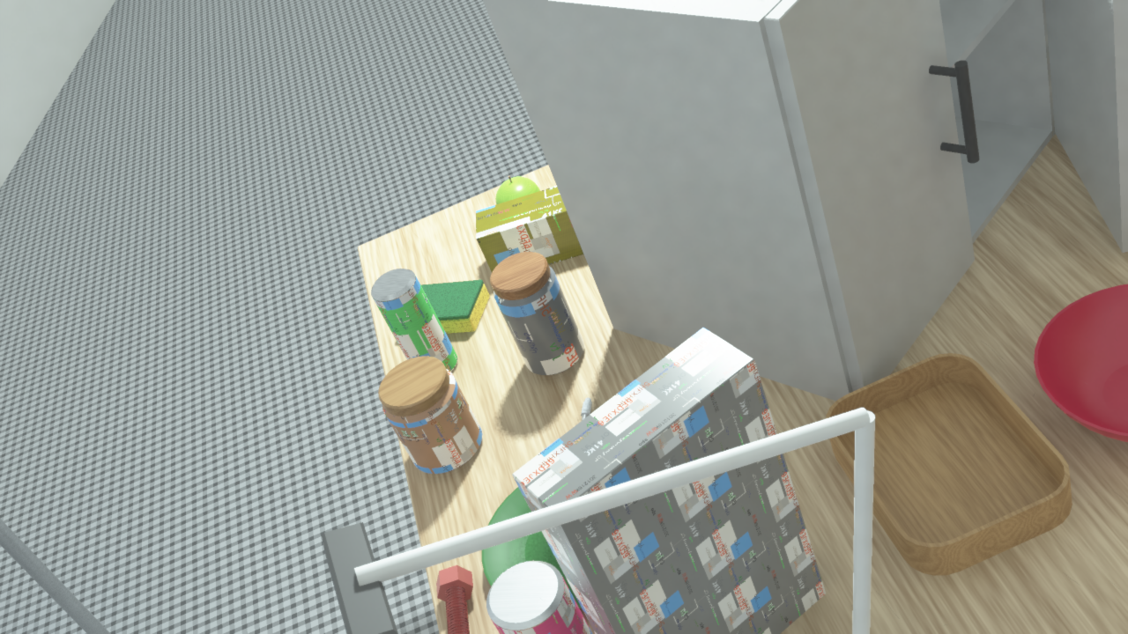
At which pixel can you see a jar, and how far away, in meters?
[430, 415], 1.231 meters

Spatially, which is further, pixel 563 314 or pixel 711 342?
pixel 563 314

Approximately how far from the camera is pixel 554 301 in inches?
50.87

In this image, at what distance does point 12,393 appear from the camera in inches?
118.67

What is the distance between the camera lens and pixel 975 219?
4.277 feet

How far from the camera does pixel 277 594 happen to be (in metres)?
2.23

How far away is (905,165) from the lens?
1.11m

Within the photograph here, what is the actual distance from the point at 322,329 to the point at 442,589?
172.8 cm

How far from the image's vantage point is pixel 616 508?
2.756 ft

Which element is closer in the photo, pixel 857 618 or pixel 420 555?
pixel 420 555

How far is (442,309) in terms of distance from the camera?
1.45m

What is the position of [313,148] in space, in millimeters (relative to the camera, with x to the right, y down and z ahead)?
(-709, -477, 3466)

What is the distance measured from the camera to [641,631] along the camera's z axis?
2.989ft

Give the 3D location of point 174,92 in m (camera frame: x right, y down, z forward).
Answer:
(-1.297, -0.749, 4.079)

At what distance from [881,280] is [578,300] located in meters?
0.41

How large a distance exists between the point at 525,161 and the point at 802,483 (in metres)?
2.02

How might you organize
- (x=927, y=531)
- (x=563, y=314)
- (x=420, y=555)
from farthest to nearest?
(x=563, y=314) → (x=927, y=531) → (x=420, y=555)

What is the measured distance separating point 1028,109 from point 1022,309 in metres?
0.29

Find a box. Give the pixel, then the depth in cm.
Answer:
(690, 533), 89.7 cm
